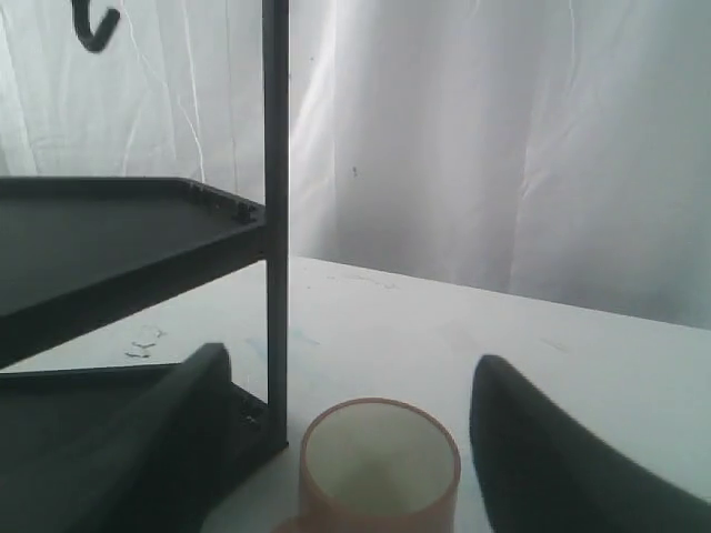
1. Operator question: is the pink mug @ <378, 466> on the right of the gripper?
yes
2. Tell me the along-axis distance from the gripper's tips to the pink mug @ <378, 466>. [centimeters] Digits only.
12.4
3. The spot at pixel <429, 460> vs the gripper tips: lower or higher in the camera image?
lower
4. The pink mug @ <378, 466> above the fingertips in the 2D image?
no
